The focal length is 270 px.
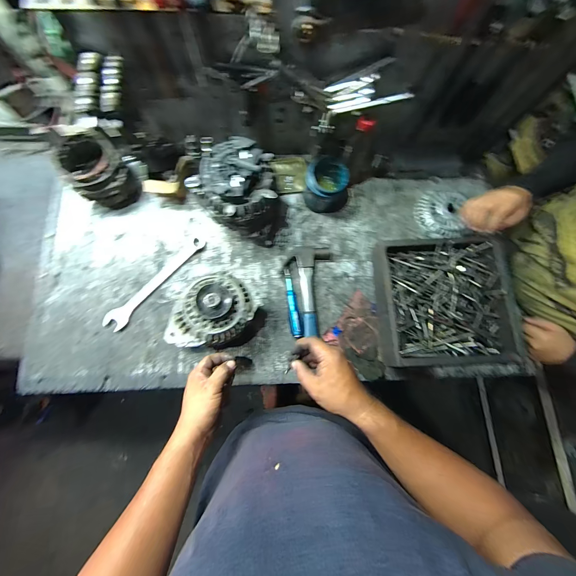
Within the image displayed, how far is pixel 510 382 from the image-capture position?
4.014 ft

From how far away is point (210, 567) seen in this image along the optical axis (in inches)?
8.82

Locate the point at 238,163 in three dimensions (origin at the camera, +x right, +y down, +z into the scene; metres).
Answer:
(-0.090, -0.225, 0.492)

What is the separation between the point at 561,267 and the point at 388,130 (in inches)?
18.56

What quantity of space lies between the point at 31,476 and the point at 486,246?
1.880 m

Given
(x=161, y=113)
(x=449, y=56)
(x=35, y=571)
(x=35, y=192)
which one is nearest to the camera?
(x=449, y=56)

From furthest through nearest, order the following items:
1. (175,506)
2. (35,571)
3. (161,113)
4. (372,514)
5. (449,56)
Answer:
(35,571) > (161,113) > (449,56) > (175,506) > (372,514)

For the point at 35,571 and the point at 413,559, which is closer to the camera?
the point at 413,559

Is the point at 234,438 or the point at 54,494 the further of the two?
the point at 54,494

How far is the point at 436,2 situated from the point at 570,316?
617mm

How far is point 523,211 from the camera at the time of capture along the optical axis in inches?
20.77

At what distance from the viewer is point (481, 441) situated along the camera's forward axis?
136.2 cm

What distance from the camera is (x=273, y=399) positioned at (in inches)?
51.92

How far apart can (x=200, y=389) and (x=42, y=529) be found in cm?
147.5

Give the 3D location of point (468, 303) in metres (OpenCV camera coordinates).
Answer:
(0.371, 0.032, 0.562)

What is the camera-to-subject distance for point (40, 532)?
1.176 metres

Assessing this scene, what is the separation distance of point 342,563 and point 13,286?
2.873ft

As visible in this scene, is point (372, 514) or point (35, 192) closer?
point (372, 514)

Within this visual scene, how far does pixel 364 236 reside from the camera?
690 millimetres

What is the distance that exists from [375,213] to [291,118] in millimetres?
303

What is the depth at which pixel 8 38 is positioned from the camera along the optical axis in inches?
31.43

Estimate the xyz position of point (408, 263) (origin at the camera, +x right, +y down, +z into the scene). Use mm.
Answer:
(257, -52, 583)

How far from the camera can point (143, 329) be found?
0.618m
